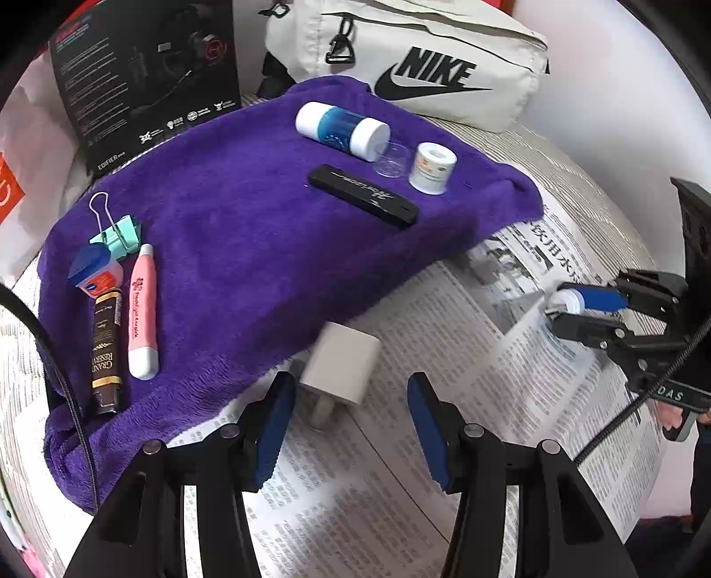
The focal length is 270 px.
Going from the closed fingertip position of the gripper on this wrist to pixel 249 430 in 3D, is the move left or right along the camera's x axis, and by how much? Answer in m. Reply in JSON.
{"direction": "left", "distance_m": 0.032}

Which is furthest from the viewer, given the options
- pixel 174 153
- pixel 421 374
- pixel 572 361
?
pixel 174 153

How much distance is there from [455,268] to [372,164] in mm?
109

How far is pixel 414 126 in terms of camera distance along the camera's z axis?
0.643ft

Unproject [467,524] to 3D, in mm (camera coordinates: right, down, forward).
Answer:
(26, 48, 42)

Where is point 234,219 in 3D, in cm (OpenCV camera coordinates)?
(-7.7, -5.9, 16.3)

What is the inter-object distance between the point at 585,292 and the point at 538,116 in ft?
1.463

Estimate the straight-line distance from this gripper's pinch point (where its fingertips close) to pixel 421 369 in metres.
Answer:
0.037

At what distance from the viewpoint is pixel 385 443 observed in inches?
4.56

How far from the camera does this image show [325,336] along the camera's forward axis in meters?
0.111

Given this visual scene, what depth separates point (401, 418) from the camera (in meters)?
0.122

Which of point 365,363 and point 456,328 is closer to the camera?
point 365,363

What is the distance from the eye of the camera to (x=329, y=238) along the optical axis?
160 millimetres

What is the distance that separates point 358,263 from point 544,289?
0.147 metres

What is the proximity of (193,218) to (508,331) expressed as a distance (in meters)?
0.221

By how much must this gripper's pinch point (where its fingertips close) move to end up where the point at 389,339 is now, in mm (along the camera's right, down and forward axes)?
(20, -19, 9)

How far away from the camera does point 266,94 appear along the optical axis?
0.906 feet

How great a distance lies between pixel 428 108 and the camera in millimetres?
254

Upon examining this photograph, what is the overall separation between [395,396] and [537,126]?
22.00 inches

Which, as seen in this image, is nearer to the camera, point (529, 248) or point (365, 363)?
point (365, 363)

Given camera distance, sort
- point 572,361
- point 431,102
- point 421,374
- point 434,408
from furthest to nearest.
point 431,102 > point 572,361 > point 421,374 > point 434,408

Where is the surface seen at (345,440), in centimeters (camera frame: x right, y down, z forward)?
(-0.3, 6.0, 11.6)

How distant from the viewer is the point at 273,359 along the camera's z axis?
108mm

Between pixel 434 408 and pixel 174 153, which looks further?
pixel 174 153

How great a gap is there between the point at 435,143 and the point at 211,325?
215 mm

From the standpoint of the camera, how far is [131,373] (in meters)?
0.105

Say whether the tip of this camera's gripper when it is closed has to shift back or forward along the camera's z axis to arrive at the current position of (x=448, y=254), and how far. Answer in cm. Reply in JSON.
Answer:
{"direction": "forward", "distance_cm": 3.1}
